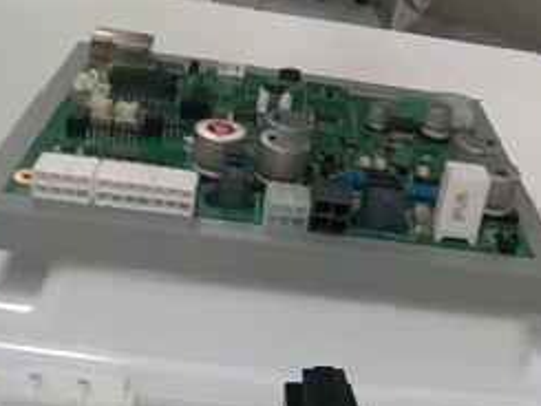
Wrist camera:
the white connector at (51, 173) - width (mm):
18
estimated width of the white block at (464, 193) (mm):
16
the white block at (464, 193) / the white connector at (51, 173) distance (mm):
131
